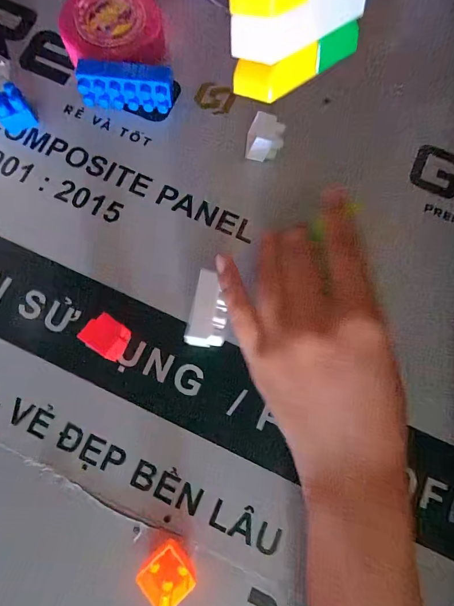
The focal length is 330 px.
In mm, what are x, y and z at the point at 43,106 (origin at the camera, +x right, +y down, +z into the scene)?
(-124, -131, 217)

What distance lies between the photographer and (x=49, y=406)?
17.4 cm

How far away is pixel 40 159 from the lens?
0.210 m

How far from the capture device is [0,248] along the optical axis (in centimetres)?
19.4

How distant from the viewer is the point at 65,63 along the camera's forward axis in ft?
0.742

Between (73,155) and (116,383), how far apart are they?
0.150 m

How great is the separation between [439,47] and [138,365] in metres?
0.374

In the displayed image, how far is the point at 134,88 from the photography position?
20.8 cm

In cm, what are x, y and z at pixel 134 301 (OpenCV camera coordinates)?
(-5.5, 0.0, 19.2)

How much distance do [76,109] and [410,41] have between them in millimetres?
290

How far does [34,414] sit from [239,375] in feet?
0.379

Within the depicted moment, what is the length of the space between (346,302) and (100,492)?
0.509ft

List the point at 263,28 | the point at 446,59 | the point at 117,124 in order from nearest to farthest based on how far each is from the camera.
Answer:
1. the point at 263,28
2. the point at 117,124
3. the point at 446,59

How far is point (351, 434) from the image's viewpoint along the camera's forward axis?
0.472 feet

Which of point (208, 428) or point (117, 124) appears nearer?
point (208, 428)

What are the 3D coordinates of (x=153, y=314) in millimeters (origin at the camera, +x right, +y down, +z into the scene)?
(-43, 7, 191)

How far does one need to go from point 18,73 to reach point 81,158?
0.074m

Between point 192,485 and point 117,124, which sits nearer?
point 192,485

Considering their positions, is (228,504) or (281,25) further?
(228,504)

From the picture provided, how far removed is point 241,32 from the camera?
11.8cm

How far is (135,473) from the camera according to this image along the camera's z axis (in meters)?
0.169

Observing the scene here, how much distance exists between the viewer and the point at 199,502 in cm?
16.8

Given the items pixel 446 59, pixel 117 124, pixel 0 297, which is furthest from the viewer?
pixel 446 59
